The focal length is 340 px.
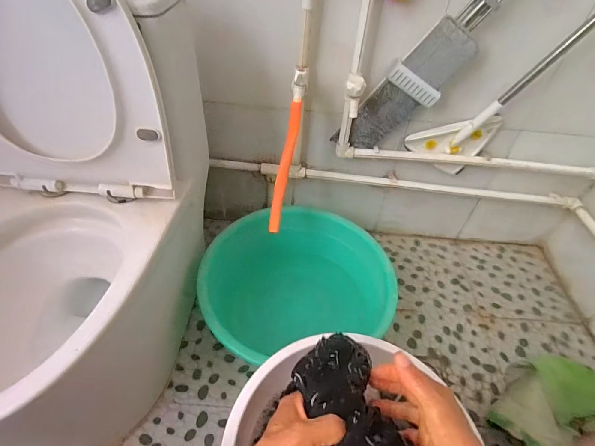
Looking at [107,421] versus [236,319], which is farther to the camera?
[236,319]

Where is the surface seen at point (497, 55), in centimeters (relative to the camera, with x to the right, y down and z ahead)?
(50.0, -42.1, 85.8)

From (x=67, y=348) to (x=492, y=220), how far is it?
1195 millimetres

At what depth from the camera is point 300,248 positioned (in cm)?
99.1

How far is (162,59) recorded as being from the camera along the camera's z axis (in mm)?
585

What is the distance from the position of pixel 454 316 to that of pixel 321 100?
721mm

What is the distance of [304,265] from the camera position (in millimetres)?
994

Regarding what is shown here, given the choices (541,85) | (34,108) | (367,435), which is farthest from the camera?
(541,85)

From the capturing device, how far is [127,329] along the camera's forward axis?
2.106ft

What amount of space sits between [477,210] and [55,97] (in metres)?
1.171

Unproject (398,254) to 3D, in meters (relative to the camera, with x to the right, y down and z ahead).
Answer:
(0.336, 0.107, 1.143)

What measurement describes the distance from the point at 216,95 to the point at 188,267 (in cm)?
46.2

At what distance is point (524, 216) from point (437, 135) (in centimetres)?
45.4

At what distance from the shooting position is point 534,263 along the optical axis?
1.143 m

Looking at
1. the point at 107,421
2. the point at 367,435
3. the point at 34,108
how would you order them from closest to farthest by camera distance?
the point at 367,435, the point at 34,108, the point at 107,421

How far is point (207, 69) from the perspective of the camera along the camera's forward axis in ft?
2.874

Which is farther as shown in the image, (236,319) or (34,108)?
(236,319)

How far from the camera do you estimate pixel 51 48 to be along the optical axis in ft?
1.991

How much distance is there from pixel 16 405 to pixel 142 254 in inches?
10.22

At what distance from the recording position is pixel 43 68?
2.021 feet

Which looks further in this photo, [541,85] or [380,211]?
[380,211]

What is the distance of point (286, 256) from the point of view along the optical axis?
990 millimetres

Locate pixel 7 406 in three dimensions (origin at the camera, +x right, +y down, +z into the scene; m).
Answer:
(-0.370, 0.234, 0.437)
